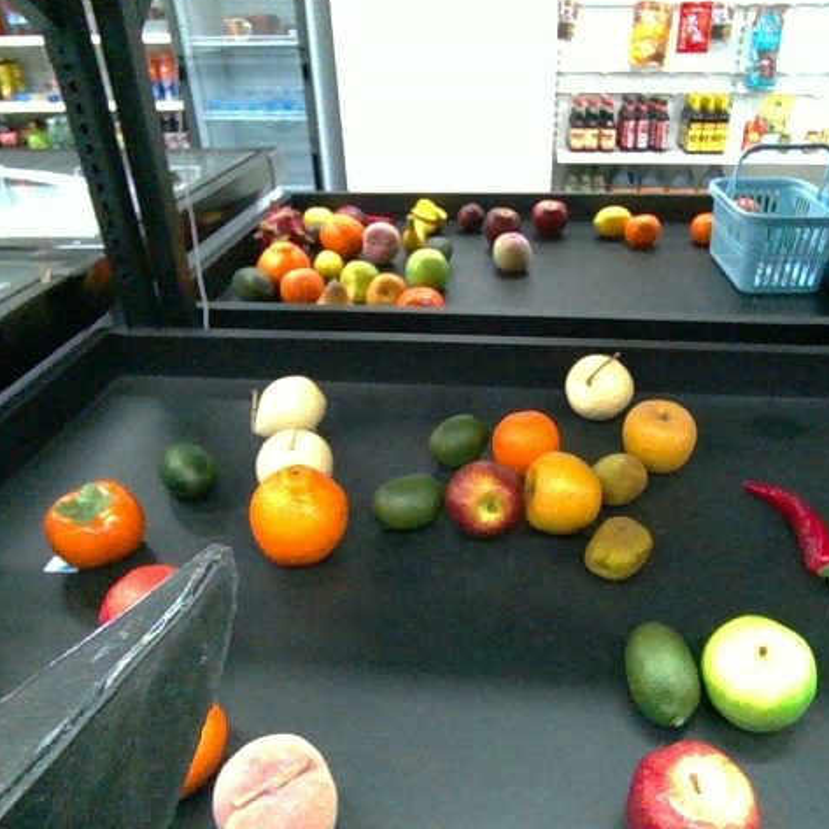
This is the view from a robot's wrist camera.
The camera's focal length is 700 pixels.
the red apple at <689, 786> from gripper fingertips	0.416 meters
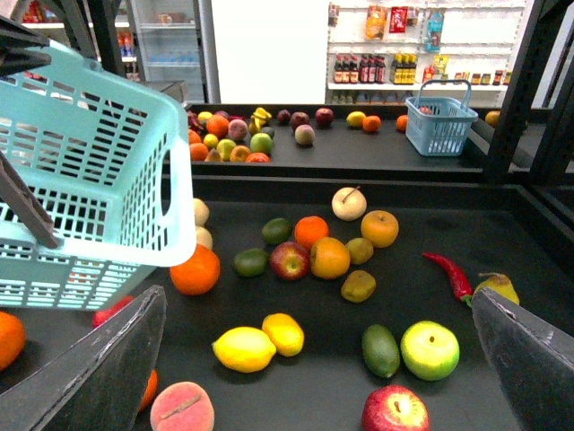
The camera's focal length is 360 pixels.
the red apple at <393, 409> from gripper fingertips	0.419 meters
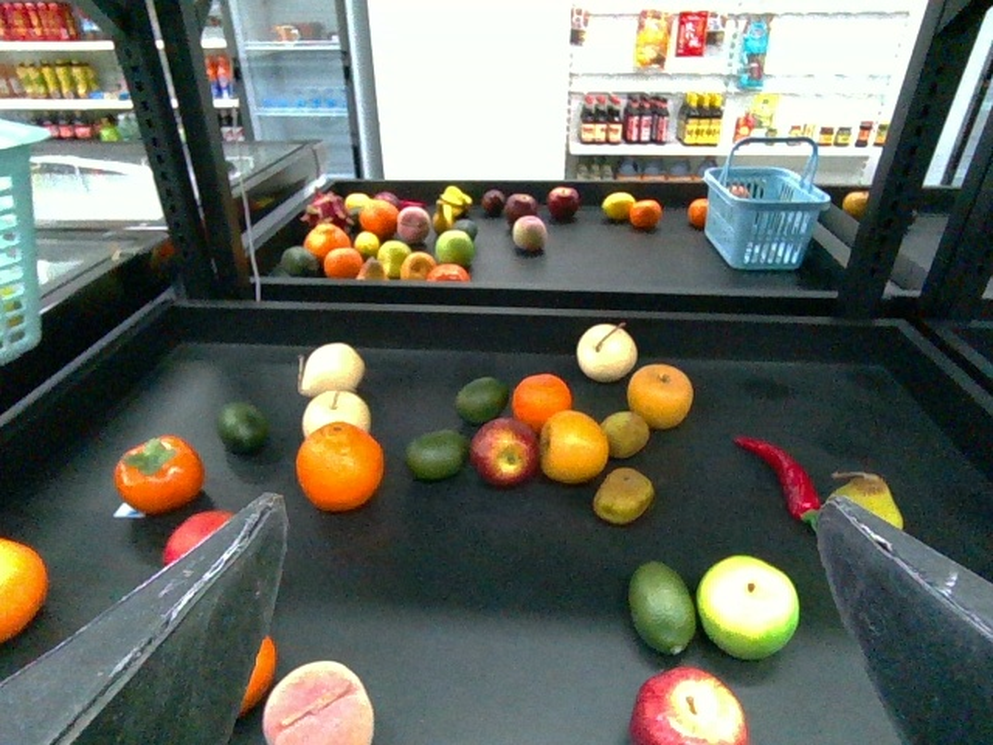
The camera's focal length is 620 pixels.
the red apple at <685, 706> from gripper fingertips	0.418 meters
